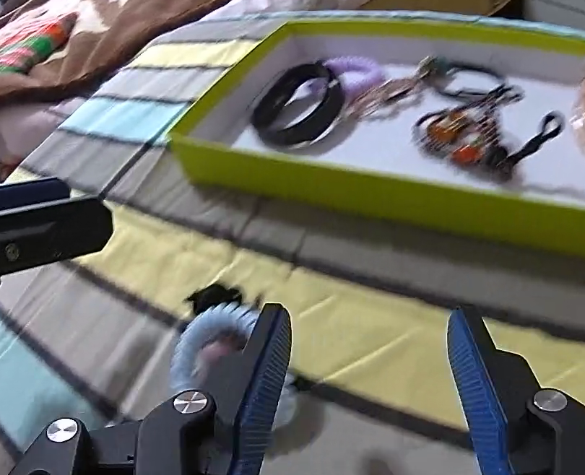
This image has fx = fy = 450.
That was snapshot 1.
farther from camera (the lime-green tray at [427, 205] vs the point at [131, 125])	the point at [131, 125]
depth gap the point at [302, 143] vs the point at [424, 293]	3.0 inches
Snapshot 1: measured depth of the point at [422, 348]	6.4 inches
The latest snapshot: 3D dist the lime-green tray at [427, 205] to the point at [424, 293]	1.5 inches
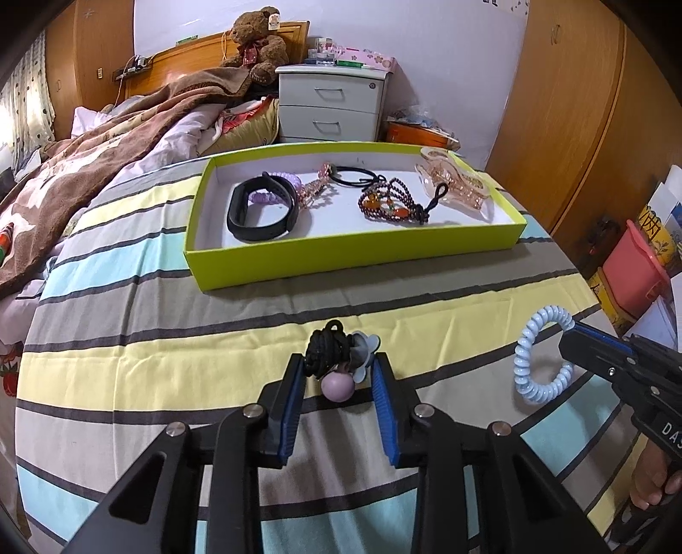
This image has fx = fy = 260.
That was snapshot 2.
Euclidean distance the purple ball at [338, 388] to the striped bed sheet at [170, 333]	4.2 inches
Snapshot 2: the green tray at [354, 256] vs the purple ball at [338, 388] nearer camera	the purple ball
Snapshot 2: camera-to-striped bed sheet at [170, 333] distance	5.4 inches
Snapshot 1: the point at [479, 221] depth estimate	6.9 inches
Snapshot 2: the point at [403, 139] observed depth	40.6 inches
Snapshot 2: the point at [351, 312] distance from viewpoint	6.3 inches
